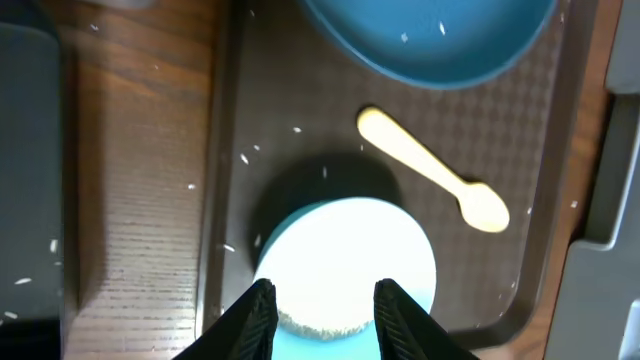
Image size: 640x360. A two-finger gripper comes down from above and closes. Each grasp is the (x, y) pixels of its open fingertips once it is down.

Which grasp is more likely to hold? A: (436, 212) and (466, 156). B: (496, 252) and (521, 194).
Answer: A

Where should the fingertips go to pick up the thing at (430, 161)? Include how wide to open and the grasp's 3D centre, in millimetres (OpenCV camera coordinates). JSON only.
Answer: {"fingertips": [[427, 192], [453, 162]], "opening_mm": 33, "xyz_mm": [93, -2, 256]}

